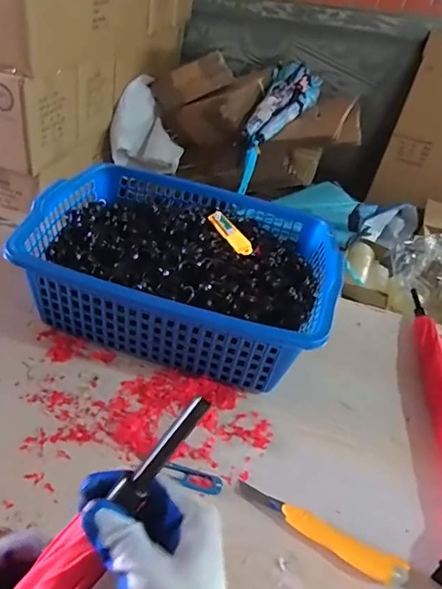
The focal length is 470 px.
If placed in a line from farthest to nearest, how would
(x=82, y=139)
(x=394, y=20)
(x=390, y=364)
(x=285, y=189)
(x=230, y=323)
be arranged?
(x=394, y=20)
(x=285, y=189)
(x=82, y=139)
(x=390, y=364)
(x=230, y=323)

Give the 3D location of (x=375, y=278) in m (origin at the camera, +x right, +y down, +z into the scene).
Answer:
(0.500, -0.054, 1.568)

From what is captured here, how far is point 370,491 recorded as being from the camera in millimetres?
647

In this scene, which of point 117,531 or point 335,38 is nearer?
point 117,531

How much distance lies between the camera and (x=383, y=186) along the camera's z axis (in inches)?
79.95

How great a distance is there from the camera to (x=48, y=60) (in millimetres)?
1090

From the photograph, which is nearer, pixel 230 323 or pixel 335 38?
pixel 230 323

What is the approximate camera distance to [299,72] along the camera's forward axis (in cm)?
172.1

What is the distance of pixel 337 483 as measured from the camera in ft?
2.133

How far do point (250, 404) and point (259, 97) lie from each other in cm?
130.8

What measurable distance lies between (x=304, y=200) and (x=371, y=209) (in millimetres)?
430

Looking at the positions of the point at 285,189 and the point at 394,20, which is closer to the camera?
the point at 285,189

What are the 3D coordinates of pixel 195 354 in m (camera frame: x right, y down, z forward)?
(-0.039, 0.087, 0.683)

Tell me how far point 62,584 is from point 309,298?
0.540 m

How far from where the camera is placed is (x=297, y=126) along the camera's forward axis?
1655 mm

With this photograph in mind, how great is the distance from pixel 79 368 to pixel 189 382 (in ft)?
0.553

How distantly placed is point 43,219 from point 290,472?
523 mm

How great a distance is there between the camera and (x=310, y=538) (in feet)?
1.865

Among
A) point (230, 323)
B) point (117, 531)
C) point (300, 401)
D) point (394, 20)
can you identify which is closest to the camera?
point (117, 531)

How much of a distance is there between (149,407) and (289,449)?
20.4cm

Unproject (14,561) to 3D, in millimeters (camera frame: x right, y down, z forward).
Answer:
(-153, 197, 342)

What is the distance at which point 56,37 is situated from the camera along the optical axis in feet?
3.555

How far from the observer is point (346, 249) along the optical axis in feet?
4.897
